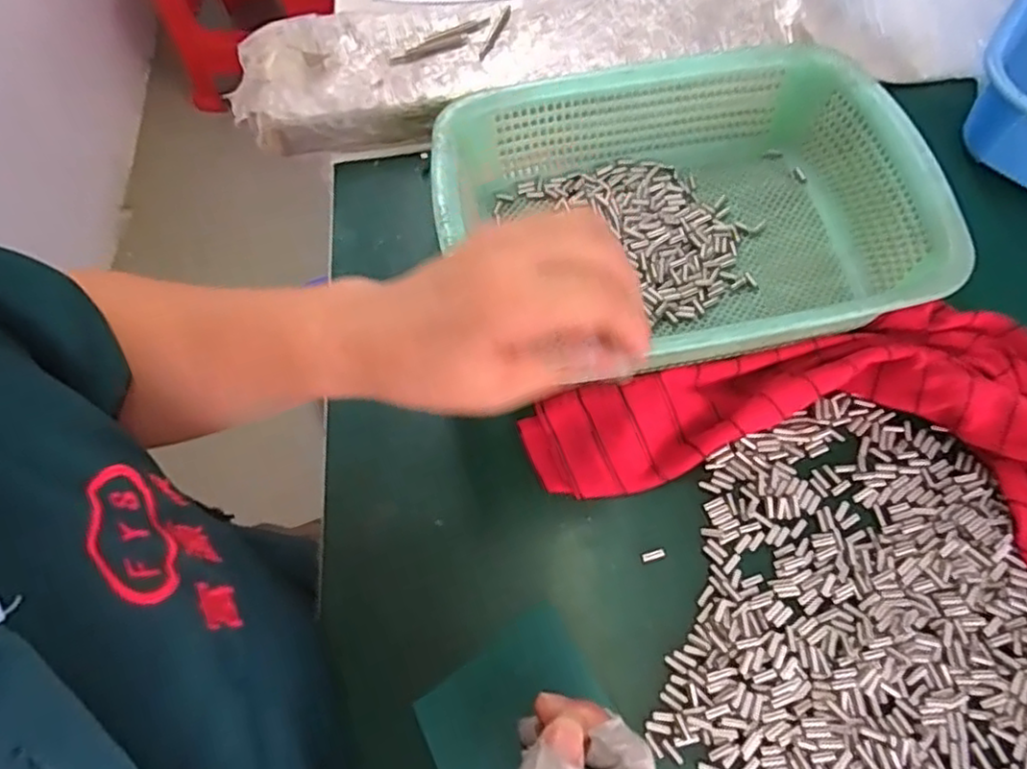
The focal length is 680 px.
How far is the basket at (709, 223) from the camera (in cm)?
44.3
